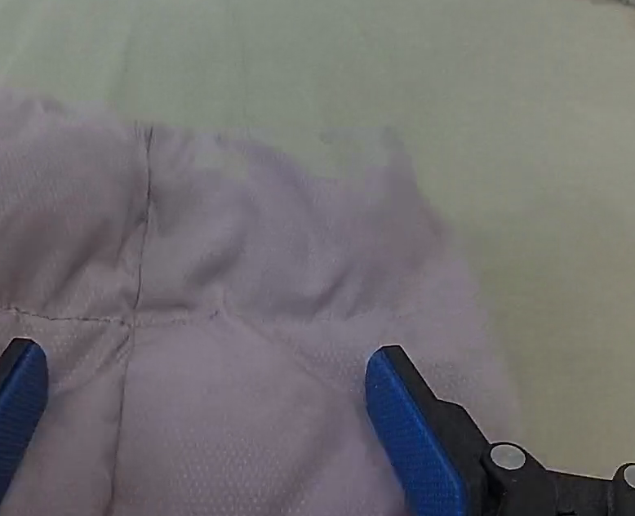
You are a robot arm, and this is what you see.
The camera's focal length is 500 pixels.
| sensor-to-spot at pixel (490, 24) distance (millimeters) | 378 |
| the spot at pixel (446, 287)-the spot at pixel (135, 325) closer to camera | spot at pixel (135, 325) |
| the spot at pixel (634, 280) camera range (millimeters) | 231 |
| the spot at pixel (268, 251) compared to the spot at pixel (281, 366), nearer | spot at pixel (281, 366) |
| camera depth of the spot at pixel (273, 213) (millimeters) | 179 |
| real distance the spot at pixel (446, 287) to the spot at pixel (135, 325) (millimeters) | 108 |
